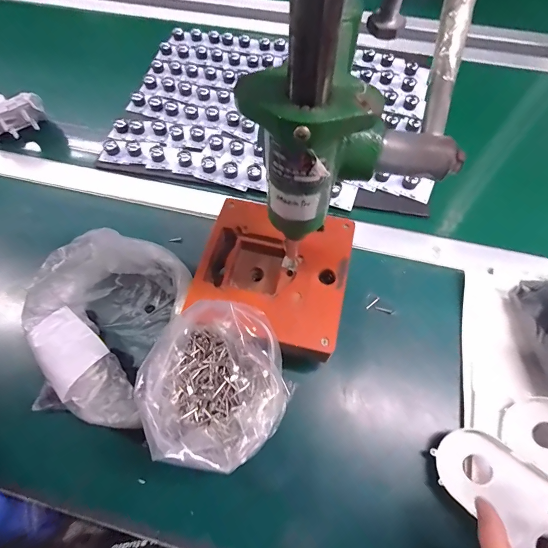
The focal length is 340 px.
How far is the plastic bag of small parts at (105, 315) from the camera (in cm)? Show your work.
Edge pixels: (139, 239), (79, 419)
Real size: about 20.8 cm
Apparent size = sqrt((139 - 79)^2 + (419 - 239)^2) = 190 px
Depth = focal length * real size / apparent size = 340 * 20.8 / 190 = 37.2 cm
